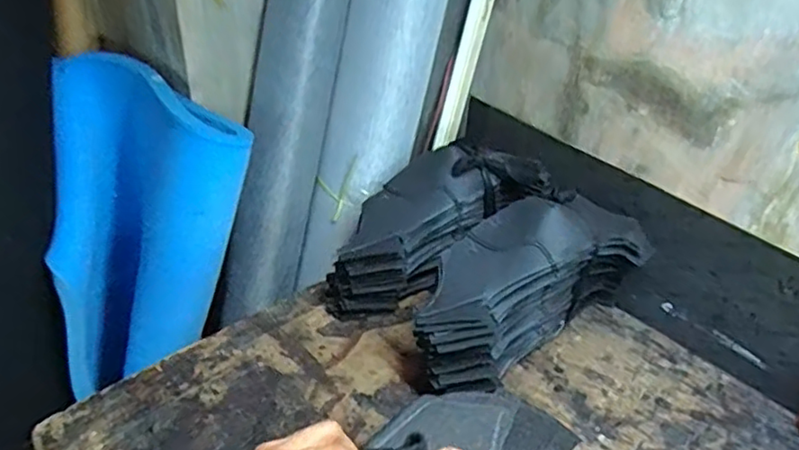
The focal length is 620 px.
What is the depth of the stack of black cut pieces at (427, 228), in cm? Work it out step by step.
Endpoints: (335, 314), (528, 158)
Real size ~ 30.9 cm
Apparent size = sqrt((528 - 335)**2 + (314 - 158)**2) = 248 px
Depth = focal length * real size / apparent size = 620 * 30.9 / 248 = 77.2 cm
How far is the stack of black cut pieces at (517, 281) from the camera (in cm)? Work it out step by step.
Endpoints: (431, 386), (636, 220)
Real size ~ 29.7 cm
Apparent size = sqrt((636 - 431)**2 + (386 - 220)**2) = 264 px
Depth = focal length * real size / apparent size = 620 * 29.7 / 264 = 69.8 cm
